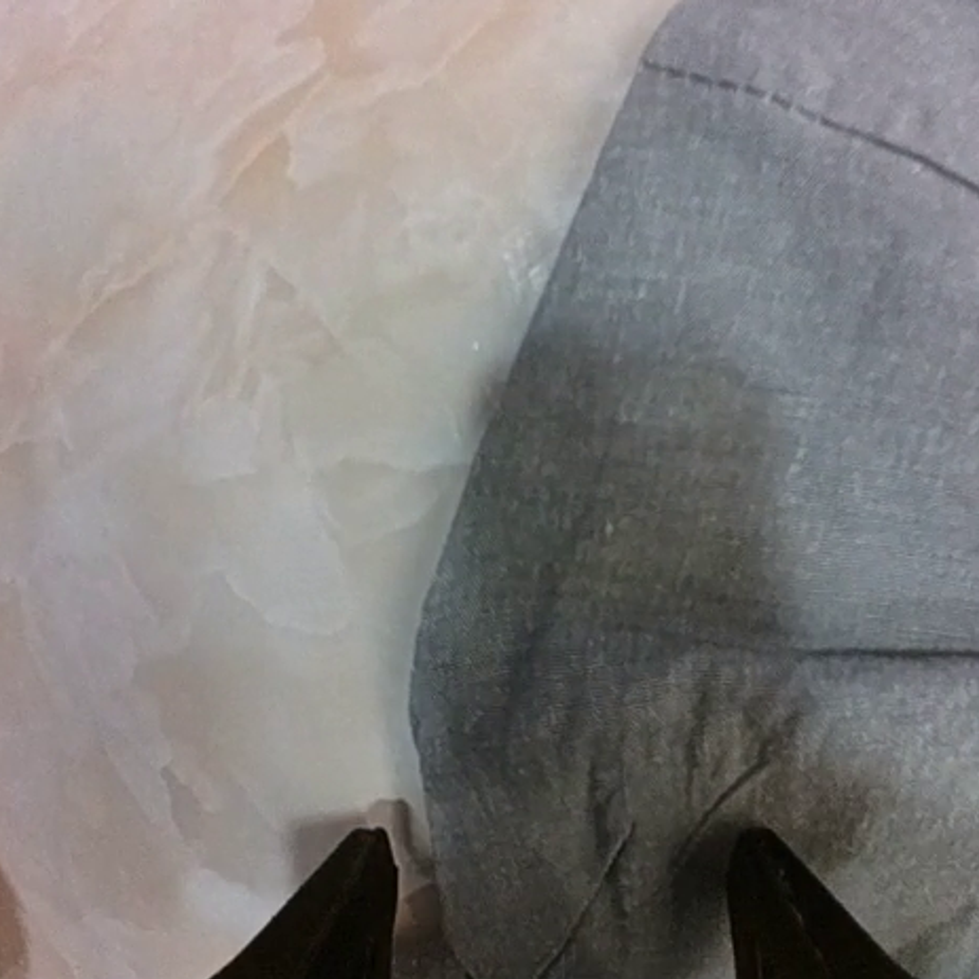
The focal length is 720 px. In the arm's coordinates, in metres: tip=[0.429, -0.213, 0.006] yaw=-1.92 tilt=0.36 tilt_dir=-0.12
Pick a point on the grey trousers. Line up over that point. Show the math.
Grey trousers: at (844, 548)
Spot straight below the gripper: (564, 849)
Offset right in the picture ≈ 0.039 m
Offset up in the picture ≈ 0.046 m
Picture right, in the arm's axes = (cos(yaw), sin(yaw)) = (cos(-1.92), sin(-1.92)) = (-0.342, -0.940)
Picture up, in the arm's axes = (-sin(yaw), cos(yaw)) = (0.940, -0.342)
Move = offset right × picture right + offset up × picture up = 0.039 × (-0.342, -0.940) + 0.046 × (0.940, -0.342) = (0.030, -0.052) m
New position = tip + move = (0.429, -0.213) + (0.030, -0.052) = (0.459, -0.265) m
Distance to move = √(0.030² + (-0.052)²) = 0.060 m
Lined up before moving (within 0.02 m)? 0.060 ≥ 0.02, so no
